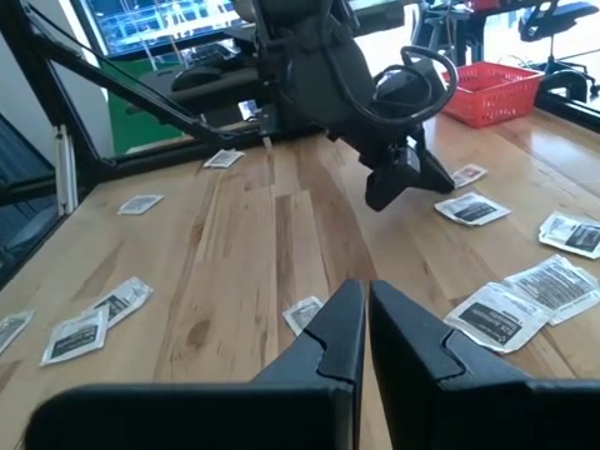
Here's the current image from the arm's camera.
Along the viewing direction, how far away is the point at (308, 86)?
I'd estimate 30.2 cm.
Compute the depth of the point at (234, 239) in camera coordinates.
Somewhere near 45.2 cm.
I need to know: is the point at (119, 211) nearer the camera than the point at (400, 179) is?
no
How far do you reckon the point at (400, 179) is from the point at (308, 86)?
Just about 12.2 cm.
